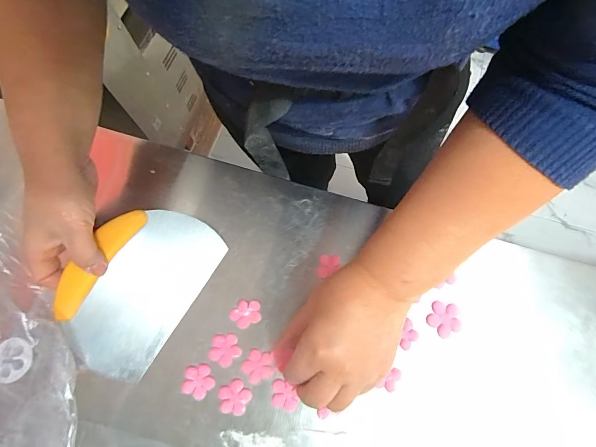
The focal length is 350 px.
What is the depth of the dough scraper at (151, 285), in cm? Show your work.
Endpoints: (191, 216), (86, 368)
Physical size: about 18.1 cm
Size in pixels = sqrt((191 - 86)^2 + (368 - 216)^2) = 185 px
Depth = focal length * physical size / size in pixels = 350 * 18.1 / 185 = 34.2 cm
